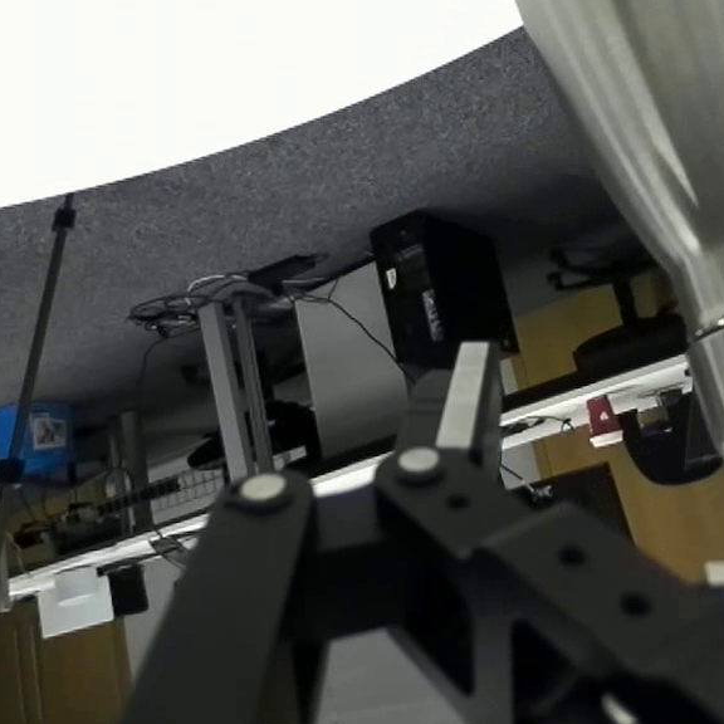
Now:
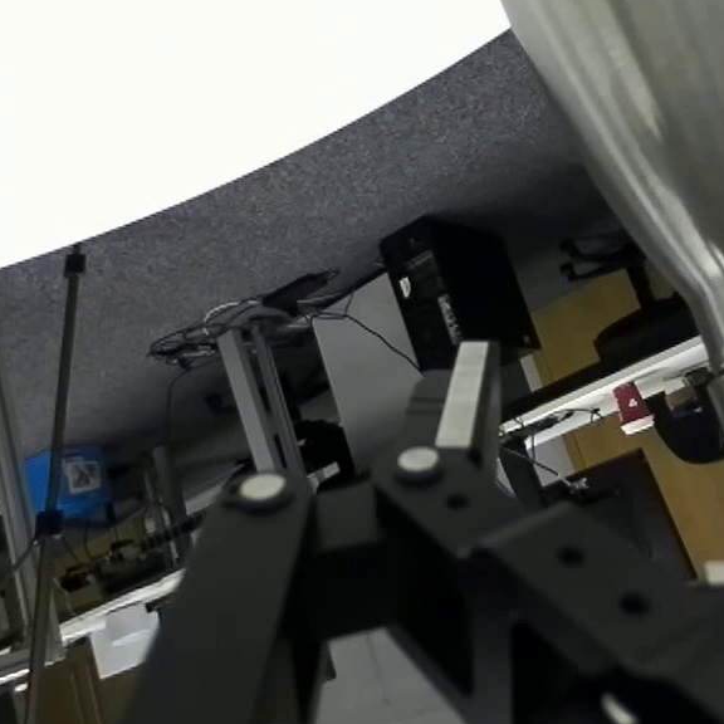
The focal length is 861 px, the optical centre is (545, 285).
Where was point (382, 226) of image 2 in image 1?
[375, 216]
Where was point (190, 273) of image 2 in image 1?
[178, 241]
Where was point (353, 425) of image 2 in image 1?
[325, 410]
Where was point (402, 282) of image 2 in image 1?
[389, 273]
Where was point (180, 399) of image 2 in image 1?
[155, 366]
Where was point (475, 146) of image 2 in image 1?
[475, 146]
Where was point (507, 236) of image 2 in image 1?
[497, 239]
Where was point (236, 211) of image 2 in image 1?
[231, 185]
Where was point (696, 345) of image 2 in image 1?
[672, 361]
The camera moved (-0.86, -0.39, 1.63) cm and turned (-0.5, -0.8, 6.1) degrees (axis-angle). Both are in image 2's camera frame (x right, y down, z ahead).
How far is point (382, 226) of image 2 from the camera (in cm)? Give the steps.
Match in image 1: (375, 216)
Lens distortion: small
Corrected for the turn = (375, 216) rotated by (0.5, 0.8, -6.1) degrees = (381, 226)
Shift in x = 381 - 382 = -1 px, too small to triangulate
Depth ≈ 256.5 cm
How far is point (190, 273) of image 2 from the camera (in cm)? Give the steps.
Match in image 1: (178, 241)
Lens distortion: small
Corrected for the turn = (178, 241) rotated by (0.5, 0.8, -6.1) degrees = (189, 272)
Shift in x = 189 - 190 = -1 px, too small to triangulate
Depth ≈ 239.3 cm
